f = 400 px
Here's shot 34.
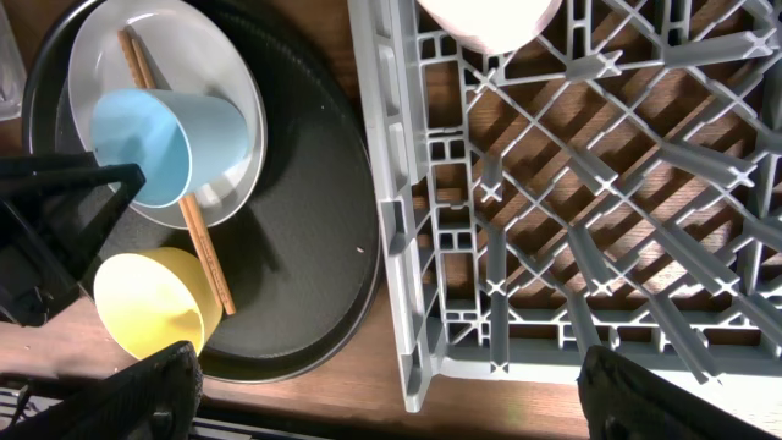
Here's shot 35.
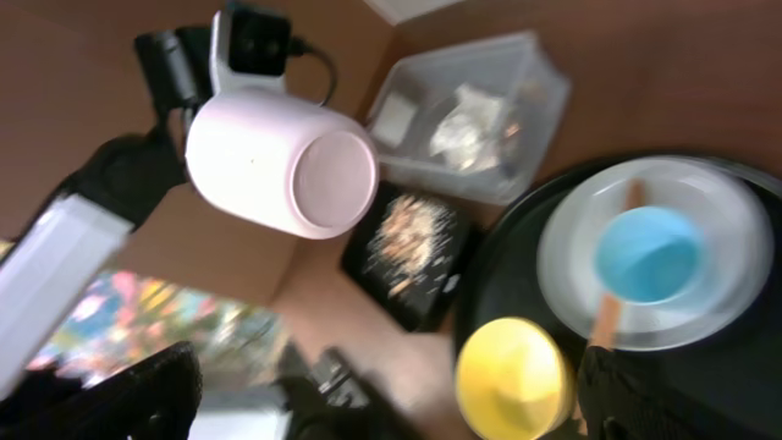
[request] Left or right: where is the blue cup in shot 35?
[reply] right
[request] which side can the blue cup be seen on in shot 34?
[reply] left
